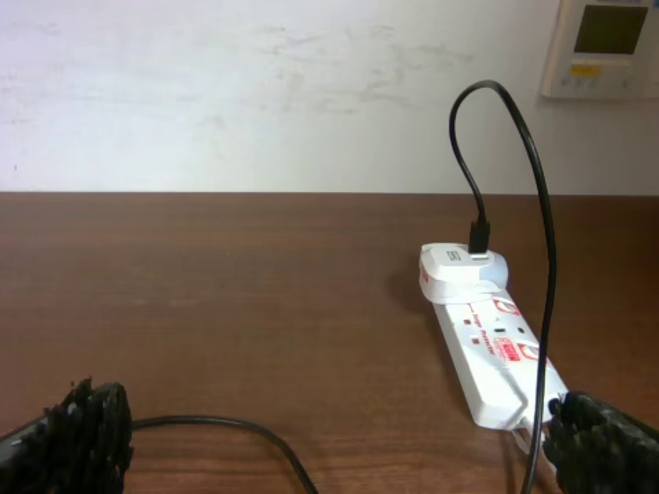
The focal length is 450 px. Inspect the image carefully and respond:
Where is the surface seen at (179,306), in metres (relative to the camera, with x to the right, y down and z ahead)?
(-0.132, 0.053, 0.400)

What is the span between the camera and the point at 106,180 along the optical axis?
612 millimetres

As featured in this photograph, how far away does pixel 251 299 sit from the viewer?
1.344 ft

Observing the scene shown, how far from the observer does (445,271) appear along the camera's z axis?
356 millimetres

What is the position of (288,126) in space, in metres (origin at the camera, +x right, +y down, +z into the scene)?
(-0.052, -0.157, 0.584)

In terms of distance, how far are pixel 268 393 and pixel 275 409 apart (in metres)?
0.016

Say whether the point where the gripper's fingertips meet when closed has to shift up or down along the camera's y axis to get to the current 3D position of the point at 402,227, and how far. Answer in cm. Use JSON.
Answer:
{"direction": "up", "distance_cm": 5.9}

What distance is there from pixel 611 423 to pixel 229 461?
0.243 metres

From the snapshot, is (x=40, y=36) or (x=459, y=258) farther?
(x=40, y=36)

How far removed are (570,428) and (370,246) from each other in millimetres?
415

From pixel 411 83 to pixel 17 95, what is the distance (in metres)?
0.484

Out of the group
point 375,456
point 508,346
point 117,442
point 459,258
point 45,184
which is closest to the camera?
point 117,442

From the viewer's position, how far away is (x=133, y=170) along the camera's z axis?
60.7 centimetres

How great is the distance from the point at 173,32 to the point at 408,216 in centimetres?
35.7

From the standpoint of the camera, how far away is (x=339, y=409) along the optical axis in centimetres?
30.4

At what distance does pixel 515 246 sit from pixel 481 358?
0.238 metres

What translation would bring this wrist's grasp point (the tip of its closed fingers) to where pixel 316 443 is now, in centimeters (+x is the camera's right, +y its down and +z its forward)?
(-1.2, 9.0, 18.7)

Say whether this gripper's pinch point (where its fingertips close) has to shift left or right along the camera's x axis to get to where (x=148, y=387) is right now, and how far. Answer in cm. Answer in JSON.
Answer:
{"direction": "left", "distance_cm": 13.1}

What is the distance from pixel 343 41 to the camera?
53.4 cm

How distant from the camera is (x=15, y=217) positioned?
1.786 feet

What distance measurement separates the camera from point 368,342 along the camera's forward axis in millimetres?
364

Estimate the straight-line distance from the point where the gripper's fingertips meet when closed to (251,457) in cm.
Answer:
20.7

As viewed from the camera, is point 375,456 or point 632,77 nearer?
point 375,456

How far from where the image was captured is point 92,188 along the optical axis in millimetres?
617

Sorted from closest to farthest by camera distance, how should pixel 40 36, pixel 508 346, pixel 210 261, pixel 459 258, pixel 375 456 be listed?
pixel 375 456 < pixel 508 346 < pixel 459 258 < pixel 210 261 < pixel 40 36

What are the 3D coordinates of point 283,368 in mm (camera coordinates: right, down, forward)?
(-34, 91, 336)

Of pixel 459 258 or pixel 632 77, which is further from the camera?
pixel 632 77
